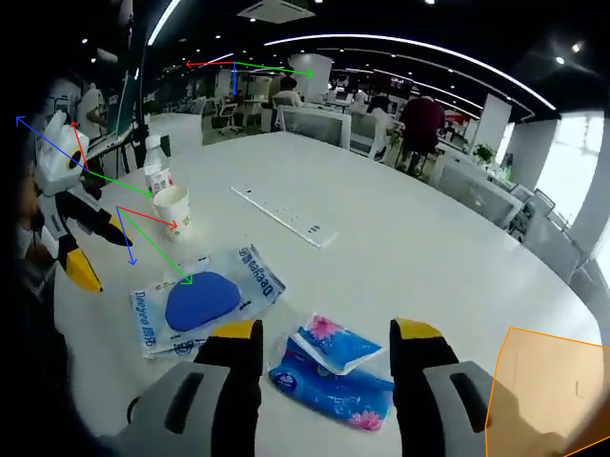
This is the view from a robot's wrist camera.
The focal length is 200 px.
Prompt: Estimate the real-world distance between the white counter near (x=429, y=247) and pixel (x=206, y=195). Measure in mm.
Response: Approximately 555 millimeters

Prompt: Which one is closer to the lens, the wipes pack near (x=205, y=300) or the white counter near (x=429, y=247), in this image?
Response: The wipes pack

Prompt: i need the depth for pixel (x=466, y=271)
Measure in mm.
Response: Approximately 376 millimeters

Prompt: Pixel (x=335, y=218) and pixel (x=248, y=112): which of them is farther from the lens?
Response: Pixel (x=248, y=112)

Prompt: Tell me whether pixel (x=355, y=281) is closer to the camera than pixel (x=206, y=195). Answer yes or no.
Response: Yes

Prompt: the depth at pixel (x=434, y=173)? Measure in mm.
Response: Approximately 726 millimeters

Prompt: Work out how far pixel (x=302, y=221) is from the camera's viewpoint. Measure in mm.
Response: Approximately 419 millimeters

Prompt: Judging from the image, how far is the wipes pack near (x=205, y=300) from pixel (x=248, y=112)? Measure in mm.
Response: Approximately 4675 millimeters

